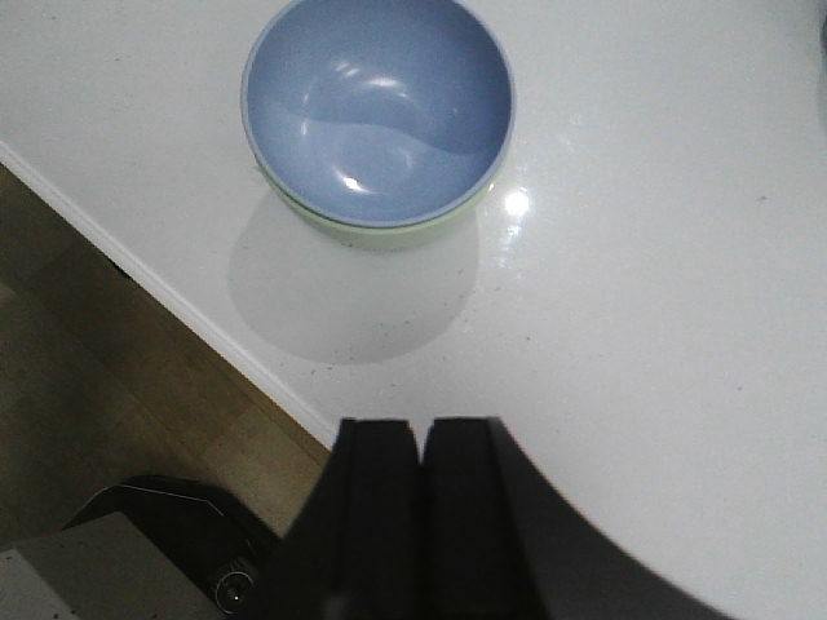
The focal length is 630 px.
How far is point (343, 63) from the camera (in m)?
0.353
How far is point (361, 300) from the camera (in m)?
0.349
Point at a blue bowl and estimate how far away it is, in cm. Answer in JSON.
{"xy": [377, 102], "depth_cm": 36.8}
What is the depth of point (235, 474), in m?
1.064
